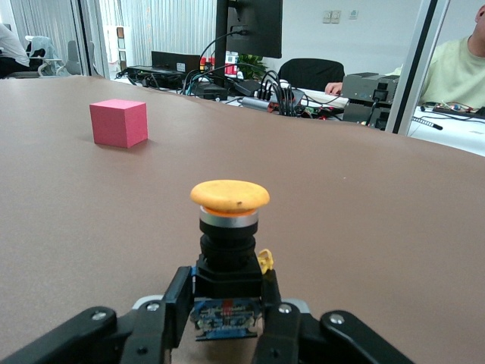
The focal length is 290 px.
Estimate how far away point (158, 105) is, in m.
0.758
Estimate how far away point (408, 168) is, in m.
0.447
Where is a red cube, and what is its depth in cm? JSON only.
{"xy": [118, 120], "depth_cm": 42.5}
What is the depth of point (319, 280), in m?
0.216
